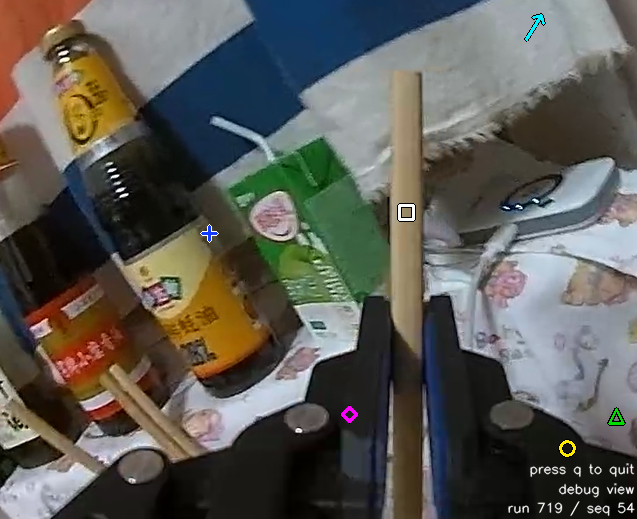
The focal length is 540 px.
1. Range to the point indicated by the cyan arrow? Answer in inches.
roughly 8.6 inches
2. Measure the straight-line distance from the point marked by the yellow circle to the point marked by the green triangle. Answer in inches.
roughly 10.1 inches
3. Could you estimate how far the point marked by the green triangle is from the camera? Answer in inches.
roughly 10.9 inches
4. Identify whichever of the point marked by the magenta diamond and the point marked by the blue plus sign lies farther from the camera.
the point marked by the blue plus sign
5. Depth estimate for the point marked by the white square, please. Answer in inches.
roughly 4.4 inches
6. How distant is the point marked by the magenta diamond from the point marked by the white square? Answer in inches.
roughly 1.8 inches
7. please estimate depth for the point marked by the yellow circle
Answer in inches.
roughly 2.8 inches
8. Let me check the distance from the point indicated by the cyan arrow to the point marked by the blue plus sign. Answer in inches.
roughly 8.6 inches
